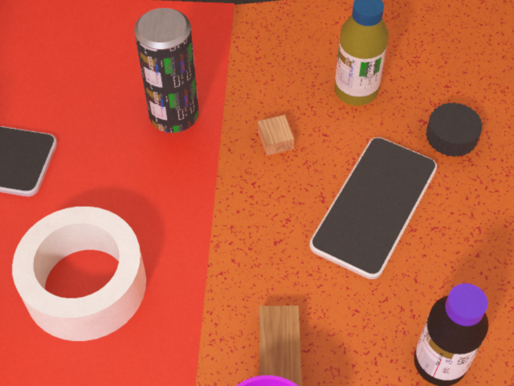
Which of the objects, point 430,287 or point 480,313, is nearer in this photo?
point 480,313

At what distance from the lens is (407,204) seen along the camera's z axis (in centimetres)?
82.7

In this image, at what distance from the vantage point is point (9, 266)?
0.799 metres

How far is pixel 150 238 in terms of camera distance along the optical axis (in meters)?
0.816

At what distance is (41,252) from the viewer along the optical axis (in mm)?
764

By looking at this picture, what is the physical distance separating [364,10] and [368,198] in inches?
7.17

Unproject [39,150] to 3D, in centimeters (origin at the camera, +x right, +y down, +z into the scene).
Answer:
(-22.2, -4.3, 86.4)

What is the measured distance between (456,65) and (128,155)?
1.231 feet

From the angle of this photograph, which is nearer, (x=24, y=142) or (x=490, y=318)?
(x=490, y=318)

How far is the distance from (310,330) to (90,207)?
0.756 feet

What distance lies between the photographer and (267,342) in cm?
73.4

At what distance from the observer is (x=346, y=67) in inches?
34.14

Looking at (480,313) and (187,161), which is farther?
(187,161)

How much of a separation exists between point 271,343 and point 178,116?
0.261 metres

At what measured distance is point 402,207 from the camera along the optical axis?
0.826 metres

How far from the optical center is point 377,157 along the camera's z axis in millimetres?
859

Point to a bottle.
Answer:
(452, 335)

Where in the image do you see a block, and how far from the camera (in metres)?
[275,135], 0.863 metres

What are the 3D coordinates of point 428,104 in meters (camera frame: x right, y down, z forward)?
(0.184, -0.094, 0.908)
